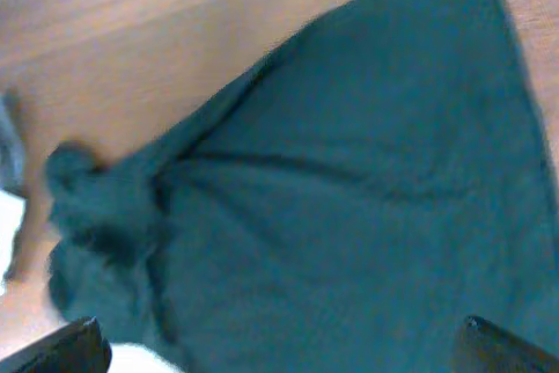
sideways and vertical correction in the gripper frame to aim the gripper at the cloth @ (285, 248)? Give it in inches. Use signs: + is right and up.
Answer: +0.2, -4.5
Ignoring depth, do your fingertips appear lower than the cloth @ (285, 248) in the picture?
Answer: yes
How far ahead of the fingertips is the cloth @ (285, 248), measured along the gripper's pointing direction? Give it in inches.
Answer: 8.8
